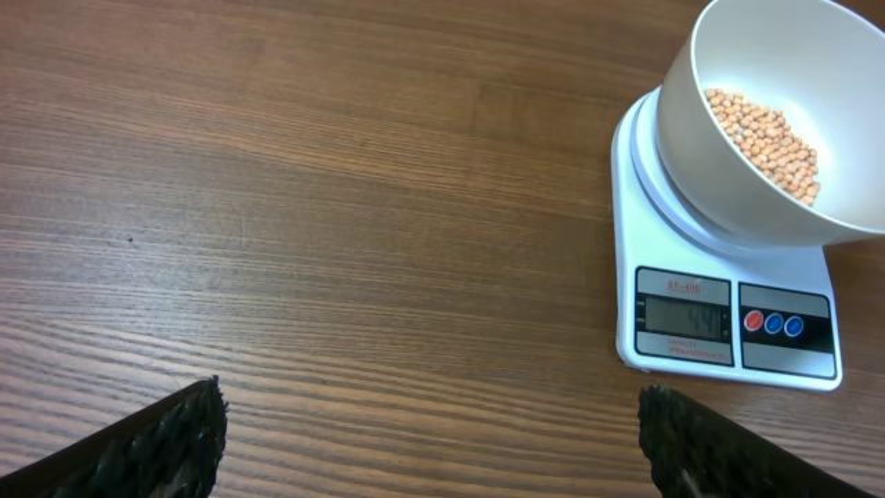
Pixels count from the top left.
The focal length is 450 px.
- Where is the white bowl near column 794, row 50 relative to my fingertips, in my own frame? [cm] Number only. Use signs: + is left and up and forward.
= -23.7, 6.1, 26.0
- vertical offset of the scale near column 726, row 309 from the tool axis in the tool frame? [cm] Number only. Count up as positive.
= -8.7
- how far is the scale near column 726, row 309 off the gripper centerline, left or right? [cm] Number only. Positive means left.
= -18.1
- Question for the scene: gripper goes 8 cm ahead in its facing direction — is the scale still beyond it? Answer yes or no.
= Yes.
